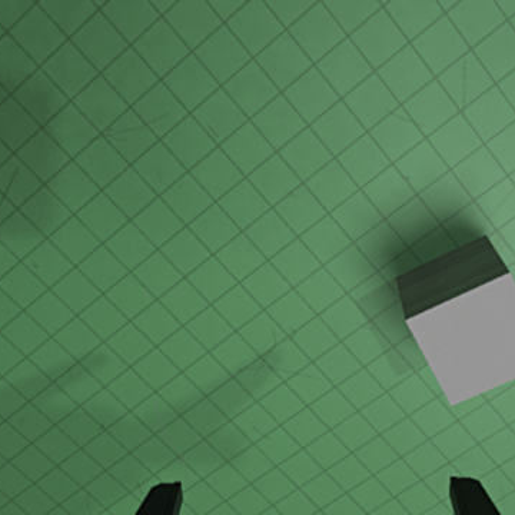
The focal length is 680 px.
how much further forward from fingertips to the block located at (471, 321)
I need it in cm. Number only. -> 6.8
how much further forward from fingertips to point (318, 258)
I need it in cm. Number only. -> 10.1
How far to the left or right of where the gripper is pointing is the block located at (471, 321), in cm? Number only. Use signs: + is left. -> -4.4
